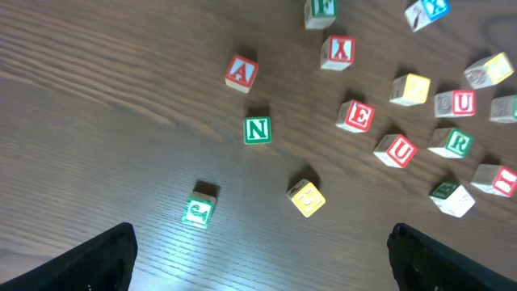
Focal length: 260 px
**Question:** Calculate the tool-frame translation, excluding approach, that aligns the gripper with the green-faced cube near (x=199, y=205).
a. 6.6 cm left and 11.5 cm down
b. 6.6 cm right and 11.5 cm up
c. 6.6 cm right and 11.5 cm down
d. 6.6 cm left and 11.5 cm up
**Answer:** a.

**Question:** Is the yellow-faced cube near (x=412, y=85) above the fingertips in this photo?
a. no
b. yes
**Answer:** b.

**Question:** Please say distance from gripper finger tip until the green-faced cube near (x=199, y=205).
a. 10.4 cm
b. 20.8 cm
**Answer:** b.

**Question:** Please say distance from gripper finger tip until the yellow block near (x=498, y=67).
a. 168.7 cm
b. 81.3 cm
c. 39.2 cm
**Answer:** c.

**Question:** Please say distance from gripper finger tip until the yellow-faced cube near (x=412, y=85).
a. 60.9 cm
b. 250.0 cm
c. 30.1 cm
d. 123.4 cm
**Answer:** c.

